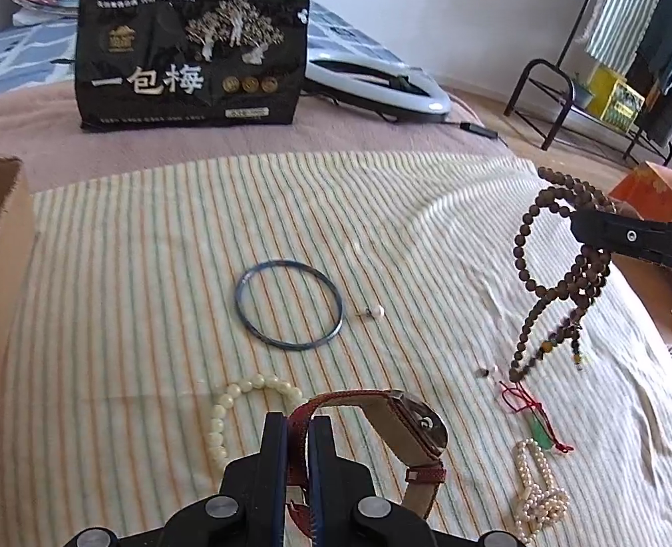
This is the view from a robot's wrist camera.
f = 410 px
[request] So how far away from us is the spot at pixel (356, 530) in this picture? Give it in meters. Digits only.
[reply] 0.071
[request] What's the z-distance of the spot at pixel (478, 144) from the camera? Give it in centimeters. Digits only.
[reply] 55.4
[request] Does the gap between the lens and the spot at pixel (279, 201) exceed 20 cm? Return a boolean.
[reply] True
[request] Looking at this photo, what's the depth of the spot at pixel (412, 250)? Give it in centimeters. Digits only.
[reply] 32.9
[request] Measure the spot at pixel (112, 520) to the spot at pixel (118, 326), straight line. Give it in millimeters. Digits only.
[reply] 113
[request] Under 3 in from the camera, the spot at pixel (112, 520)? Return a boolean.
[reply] False
